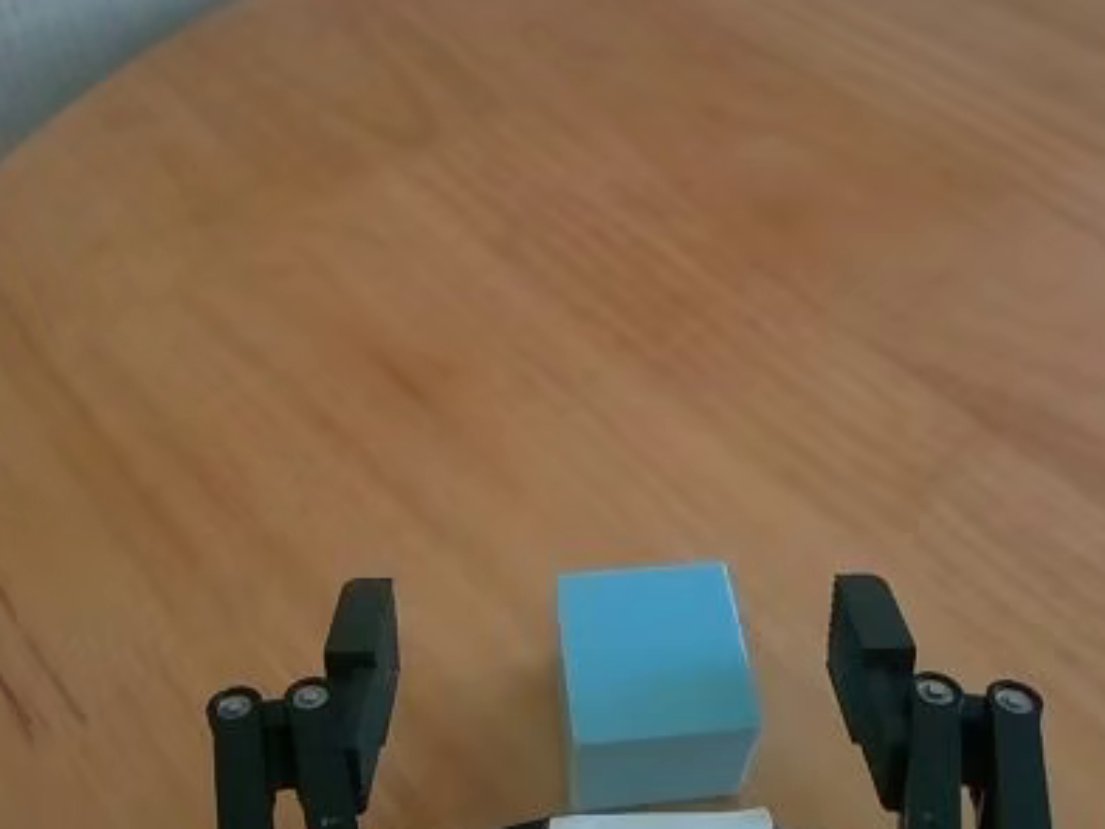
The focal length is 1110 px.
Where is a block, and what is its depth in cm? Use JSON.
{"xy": [661, 695], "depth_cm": 17.7}
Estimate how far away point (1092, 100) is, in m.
0.332
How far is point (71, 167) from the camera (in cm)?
31.9
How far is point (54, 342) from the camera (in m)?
0.272
